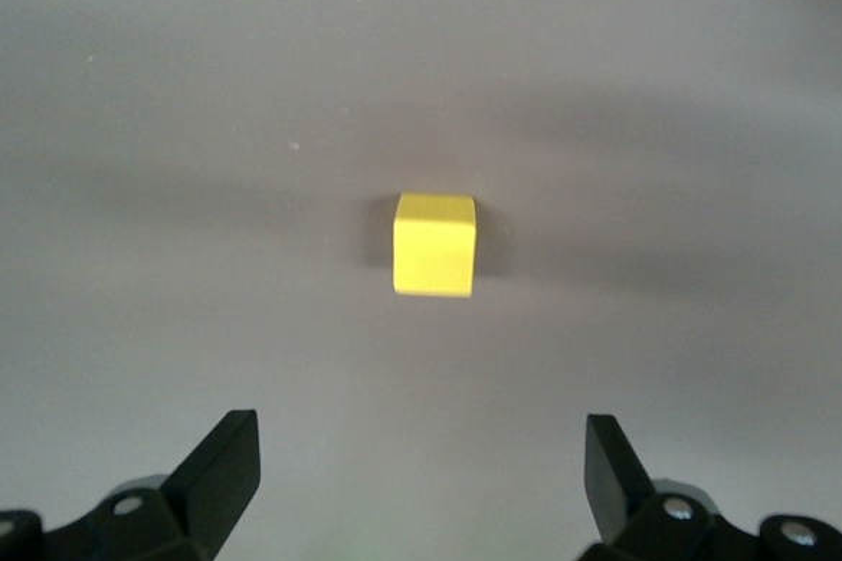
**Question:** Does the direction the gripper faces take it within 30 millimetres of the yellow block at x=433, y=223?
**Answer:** No.

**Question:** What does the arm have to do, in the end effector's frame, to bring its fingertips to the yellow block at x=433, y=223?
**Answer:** Left: 6 millimetres / up: 40 millimetres / forward: 180 millimetres.

